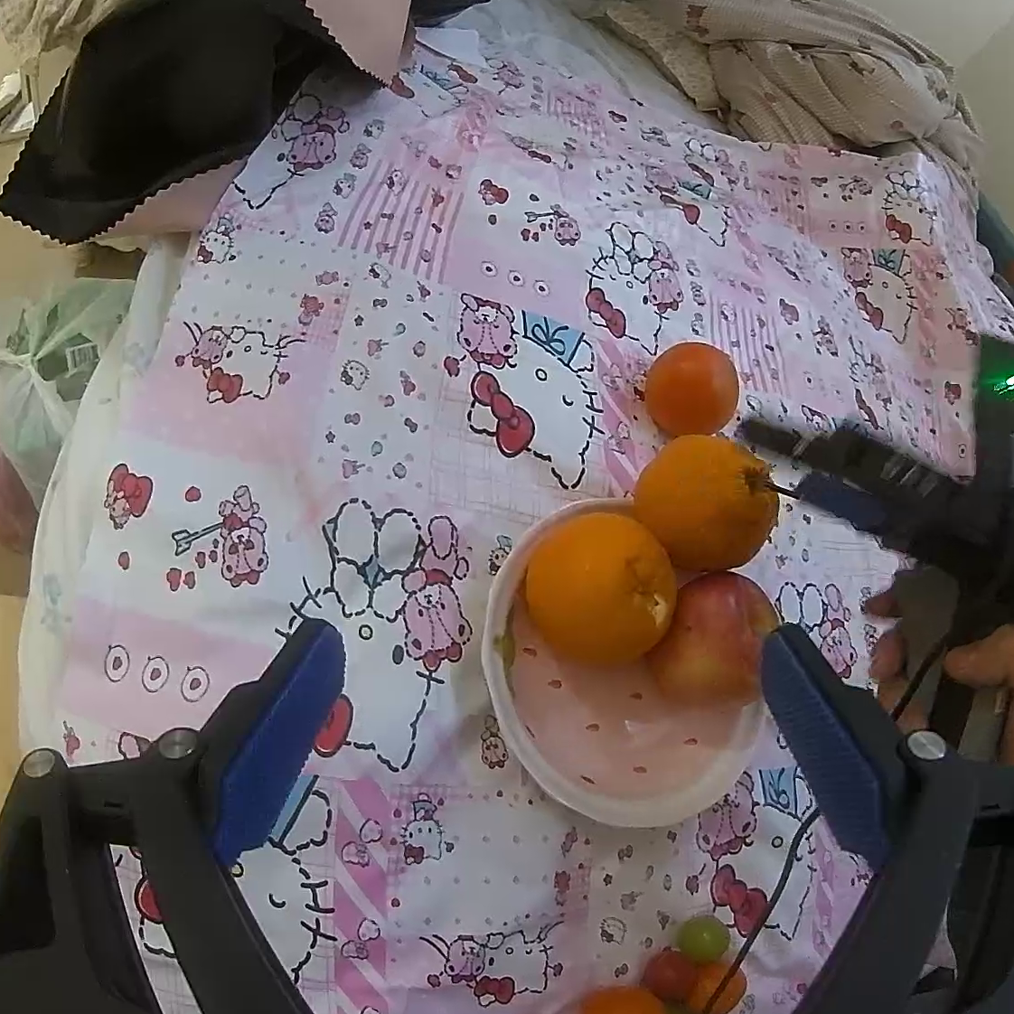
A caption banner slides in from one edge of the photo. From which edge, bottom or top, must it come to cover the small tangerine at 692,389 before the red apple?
top
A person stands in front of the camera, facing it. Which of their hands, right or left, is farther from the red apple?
right
